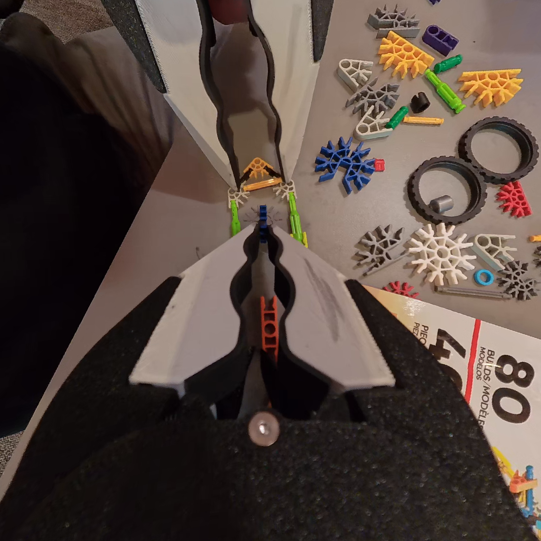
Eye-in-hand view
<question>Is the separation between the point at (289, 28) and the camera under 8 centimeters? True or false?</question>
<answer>False.</answer>
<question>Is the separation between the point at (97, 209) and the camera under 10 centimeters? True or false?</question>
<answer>False.</answer>
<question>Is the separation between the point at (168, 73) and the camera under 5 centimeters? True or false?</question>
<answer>False.</answer>
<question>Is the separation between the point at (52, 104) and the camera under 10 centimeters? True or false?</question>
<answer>False.</answer>
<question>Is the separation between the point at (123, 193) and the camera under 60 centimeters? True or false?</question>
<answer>True.</answer>
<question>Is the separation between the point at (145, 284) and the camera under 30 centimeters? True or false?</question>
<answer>True.</answer>
